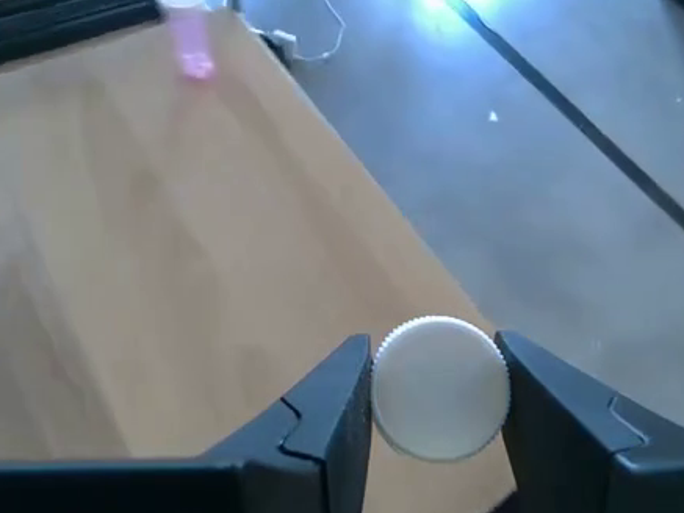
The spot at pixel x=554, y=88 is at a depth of 1.89 m.
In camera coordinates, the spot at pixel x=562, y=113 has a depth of 1.83 m.
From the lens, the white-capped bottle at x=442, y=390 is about 0.09 m away.
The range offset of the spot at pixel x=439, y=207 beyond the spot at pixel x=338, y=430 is 1.50 m.
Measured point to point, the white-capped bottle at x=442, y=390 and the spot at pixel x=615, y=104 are 2.16 m apart.
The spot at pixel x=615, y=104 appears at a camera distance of 1.88 m.
